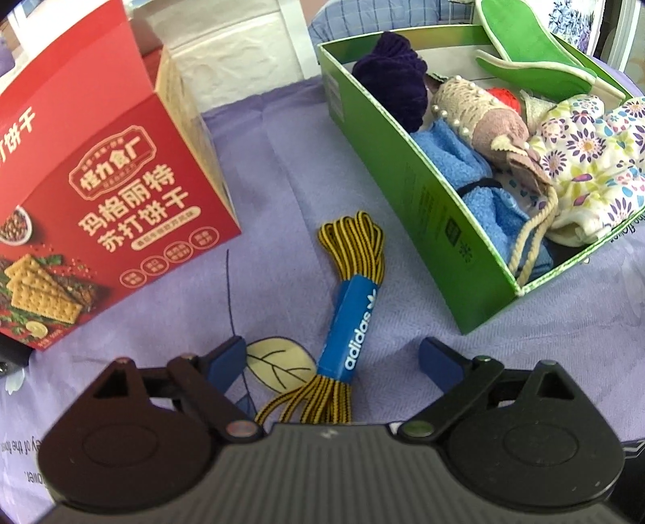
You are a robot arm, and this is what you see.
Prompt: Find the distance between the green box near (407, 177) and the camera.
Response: 0.141 meters

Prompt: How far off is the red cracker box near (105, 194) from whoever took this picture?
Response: 0.114 meters

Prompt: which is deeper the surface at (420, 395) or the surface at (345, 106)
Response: The surface at (345, 106)

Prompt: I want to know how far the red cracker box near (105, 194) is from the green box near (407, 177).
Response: 0.153 meters

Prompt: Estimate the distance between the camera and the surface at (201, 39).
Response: 0.169 meters

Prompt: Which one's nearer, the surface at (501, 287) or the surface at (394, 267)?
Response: The surface at (501, 287)

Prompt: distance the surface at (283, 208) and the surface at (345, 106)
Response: 0.082 meters

